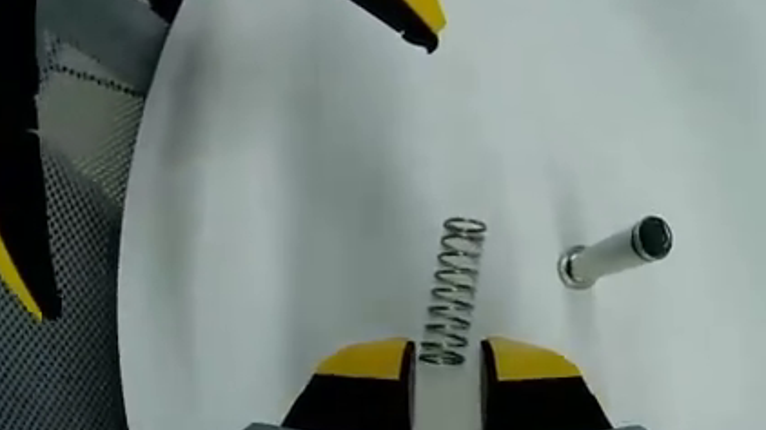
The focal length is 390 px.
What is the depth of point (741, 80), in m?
0.172
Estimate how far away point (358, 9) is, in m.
0.182
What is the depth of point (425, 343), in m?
0.124
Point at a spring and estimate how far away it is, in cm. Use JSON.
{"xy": [461, 244], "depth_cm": 13.8}
